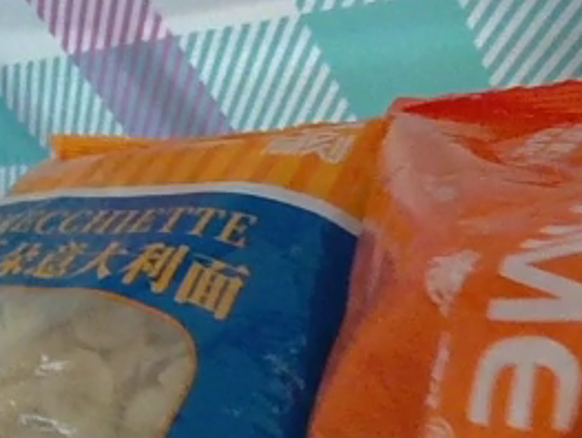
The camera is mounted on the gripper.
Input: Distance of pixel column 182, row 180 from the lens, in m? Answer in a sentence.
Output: Pixel column 182, row 180 appears at a camera distance of 0.273 metres.
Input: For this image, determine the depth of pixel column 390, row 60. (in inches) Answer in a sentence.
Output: The depth of pixel column 390, row 60 is 17.8 inches.
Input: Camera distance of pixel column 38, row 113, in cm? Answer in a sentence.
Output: Seen from the camera, pixel column 38, row 113 lies at a depth of 61.4 centimetres.
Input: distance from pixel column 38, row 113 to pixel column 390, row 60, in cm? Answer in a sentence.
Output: The distance separating pixel column 38, row 113 and pixel column 390, row 60 is roughly 27.7 centimetres.
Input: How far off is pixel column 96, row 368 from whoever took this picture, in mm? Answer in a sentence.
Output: From the viewpoint of this photo, pixel column 96, row 368 is 230 millimetres away.
